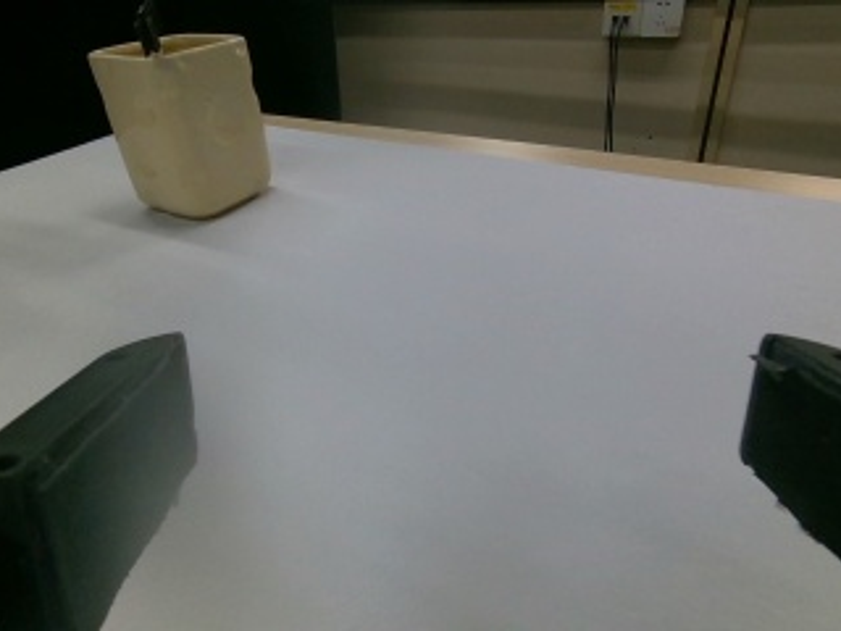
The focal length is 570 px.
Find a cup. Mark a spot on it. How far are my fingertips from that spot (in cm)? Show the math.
Where the fingertips would meet: at (459, 348), depth ≈ 11.2 cm
Cup: at (180, 101), depth ≈ 35.2 cm
Forward = object depth - fingertip depth = 35.2 - 11.2 = 24.0 cm
Right of the fingertips ≈ -15.4 cm
Down from the fingertips ≈ -13.9 cm
Distance = √(forward² + right² + down²) = √(24.0² + (-15.4)² + (-13.9)²) = 31.7 cm
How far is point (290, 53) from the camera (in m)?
1.225
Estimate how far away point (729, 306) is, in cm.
26.7
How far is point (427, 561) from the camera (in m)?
0.171
